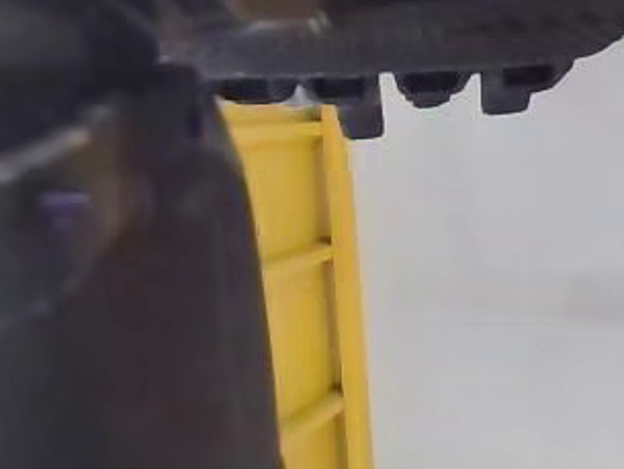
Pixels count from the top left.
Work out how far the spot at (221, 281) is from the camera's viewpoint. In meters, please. 0.06 metres
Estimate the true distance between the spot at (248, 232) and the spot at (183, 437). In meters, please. 0.02 metres
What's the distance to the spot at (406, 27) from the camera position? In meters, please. 0.08 metres
